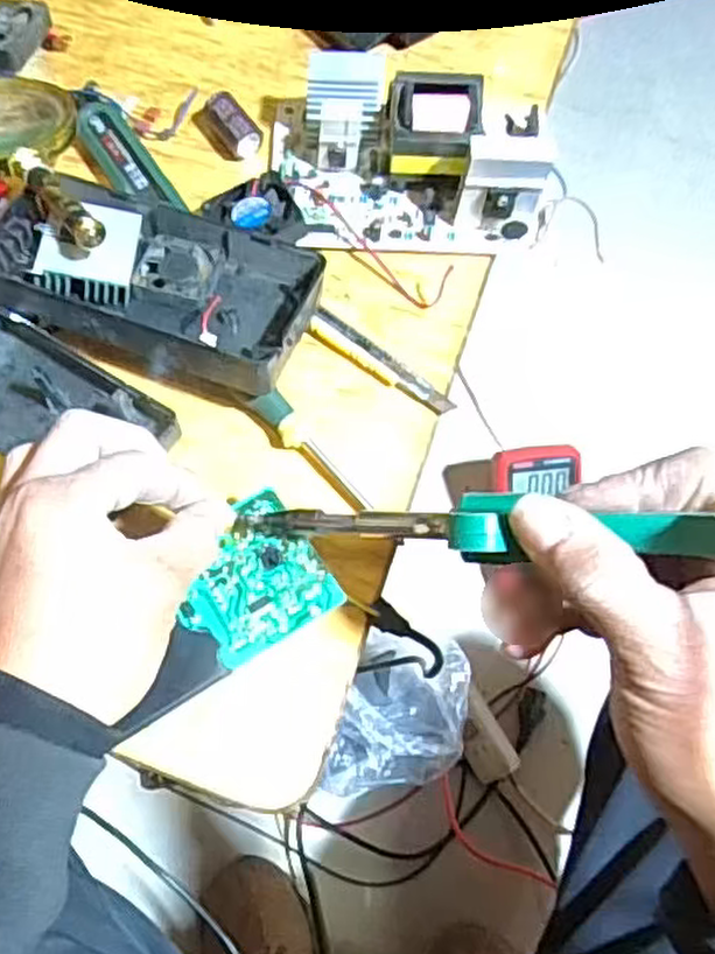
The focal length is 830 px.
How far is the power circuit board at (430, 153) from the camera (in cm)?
47.4
